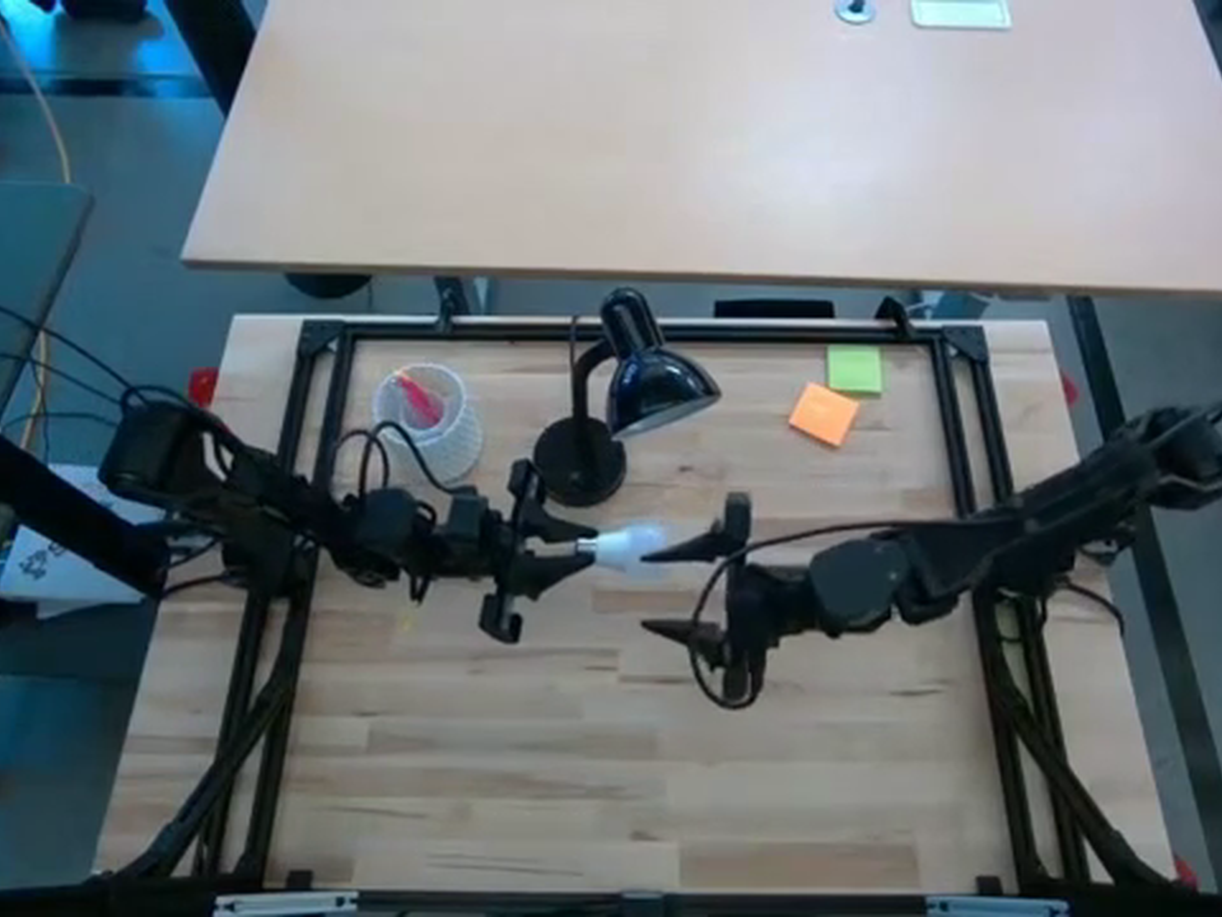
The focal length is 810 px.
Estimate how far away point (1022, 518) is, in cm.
66.8
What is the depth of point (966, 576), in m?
0.669
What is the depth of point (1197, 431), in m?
0.677
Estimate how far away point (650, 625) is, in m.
0.738
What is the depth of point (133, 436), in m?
0.674
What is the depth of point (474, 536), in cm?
74.7
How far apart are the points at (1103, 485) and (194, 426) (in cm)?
76.6
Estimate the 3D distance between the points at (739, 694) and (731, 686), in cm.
1.0
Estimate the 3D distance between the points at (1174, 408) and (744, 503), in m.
0.382
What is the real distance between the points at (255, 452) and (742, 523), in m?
0.431
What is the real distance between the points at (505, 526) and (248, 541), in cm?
28.7
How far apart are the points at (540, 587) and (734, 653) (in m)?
0.204
